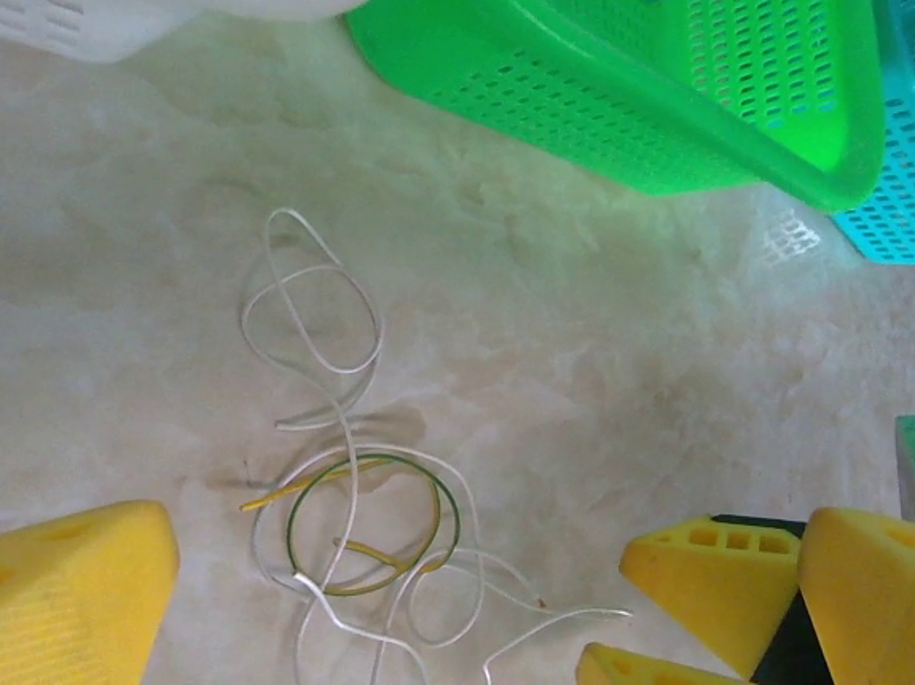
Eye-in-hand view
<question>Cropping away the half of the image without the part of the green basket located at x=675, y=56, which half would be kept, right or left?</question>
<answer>right</answer>
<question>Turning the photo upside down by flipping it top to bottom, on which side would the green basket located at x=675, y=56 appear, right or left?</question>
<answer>right</answer>
